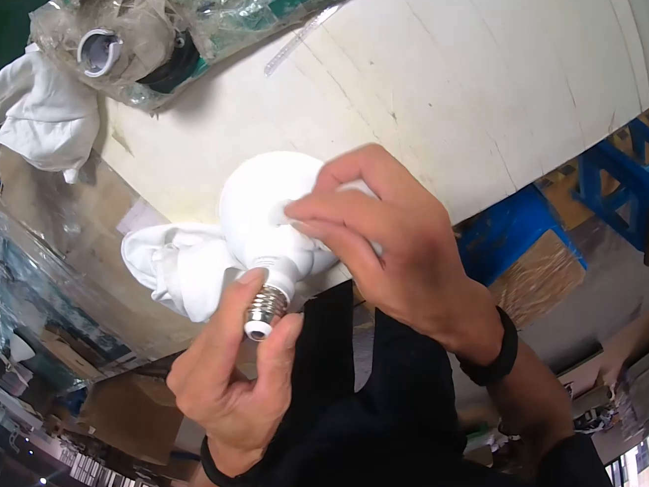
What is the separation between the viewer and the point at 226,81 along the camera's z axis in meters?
0.193

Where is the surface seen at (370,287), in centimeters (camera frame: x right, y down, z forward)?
(2.8, 2.7, 18.4)

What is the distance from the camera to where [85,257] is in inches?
12.67

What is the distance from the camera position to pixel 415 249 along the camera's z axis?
155mm

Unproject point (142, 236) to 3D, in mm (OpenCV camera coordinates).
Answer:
(-177, -8, 259)

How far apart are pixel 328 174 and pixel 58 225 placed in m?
0.369

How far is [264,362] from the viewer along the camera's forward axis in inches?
6.39

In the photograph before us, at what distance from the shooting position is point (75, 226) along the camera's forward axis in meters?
0.286

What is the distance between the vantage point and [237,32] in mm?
156

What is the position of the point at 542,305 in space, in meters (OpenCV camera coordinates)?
(0.559, 0.146, 0.612)

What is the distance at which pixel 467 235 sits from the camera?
636 millimetres

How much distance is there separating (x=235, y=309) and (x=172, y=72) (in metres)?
0.162

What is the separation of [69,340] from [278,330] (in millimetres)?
619

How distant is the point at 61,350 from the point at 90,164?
0.573 metres

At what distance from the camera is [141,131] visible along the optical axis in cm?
21.6

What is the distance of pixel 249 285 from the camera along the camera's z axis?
0.164 m
